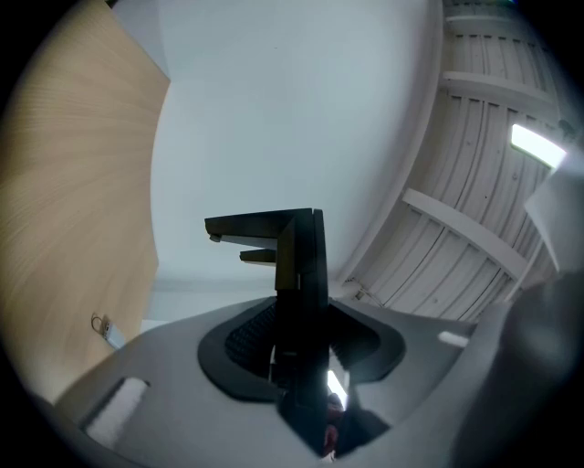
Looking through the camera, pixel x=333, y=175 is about 890 mm away.
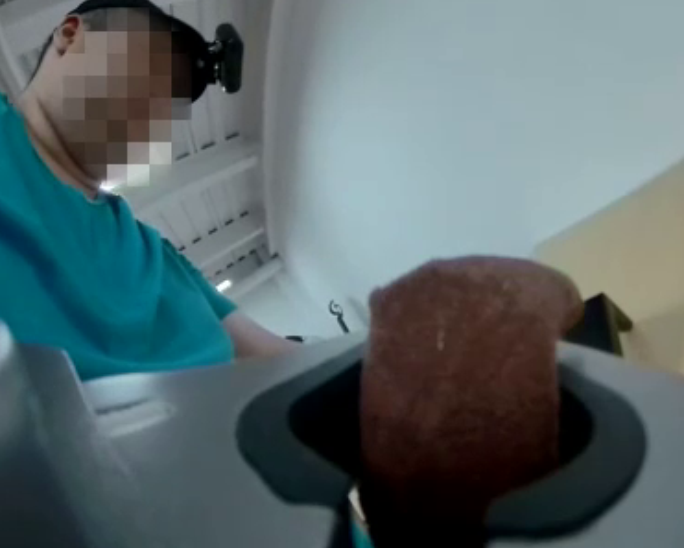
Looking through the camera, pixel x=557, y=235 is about 800 mm away.
